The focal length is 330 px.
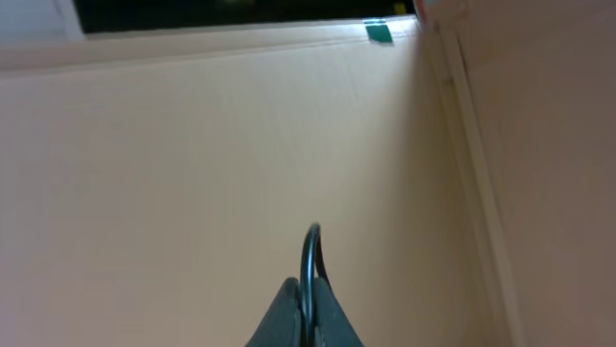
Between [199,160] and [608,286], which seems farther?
[608,286]

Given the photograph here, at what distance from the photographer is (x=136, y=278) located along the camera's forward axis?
0.375 m

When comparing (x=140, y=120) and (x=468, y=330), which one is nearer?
(x=140, y=120)

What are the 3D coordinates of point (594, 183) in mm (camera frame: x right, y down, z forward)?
(400, 14, 456)

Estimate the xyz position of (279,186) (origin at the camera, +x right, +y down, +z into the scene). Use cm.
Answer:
(-4.0, 1.8, 46.0)

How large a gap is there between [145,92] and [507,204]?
1.945 feet

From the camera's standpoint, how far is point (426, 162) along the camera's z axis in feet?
1.891

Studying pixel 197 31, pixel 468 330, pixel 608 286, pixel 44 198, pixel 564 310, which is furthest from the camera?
pixel 468 330

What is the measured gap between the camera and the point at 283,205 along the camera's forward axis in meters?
0.460

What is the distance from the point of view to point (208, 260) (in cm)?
41.1

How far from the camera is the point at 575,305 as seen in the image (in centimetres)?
51.5

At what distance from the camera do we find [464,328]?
58.8 cm

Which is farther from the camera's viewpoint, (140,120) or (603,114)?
(603,114)

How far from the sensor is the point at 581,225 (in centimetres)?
48.1

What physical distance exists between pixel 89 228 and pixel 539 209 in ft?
2.093

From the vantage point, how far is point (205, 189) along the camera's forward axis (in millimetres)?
417

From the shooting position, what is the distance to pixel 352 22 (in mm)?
537

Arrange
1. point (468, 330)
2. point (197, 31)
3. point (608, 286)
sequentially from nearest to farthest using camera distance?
point (197, 31) < point (608, 286) < point (468, 330)

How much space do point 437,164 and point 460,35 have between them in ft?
0.735

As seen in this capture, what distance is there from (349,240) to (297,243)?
85 mm

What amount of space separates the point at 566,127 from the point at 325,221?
1.222 ft

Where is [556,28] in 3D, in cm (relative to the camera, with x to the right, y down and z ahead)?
(34.3, -19.9, 44.9)

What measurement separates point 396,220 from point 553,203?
0.792 feet
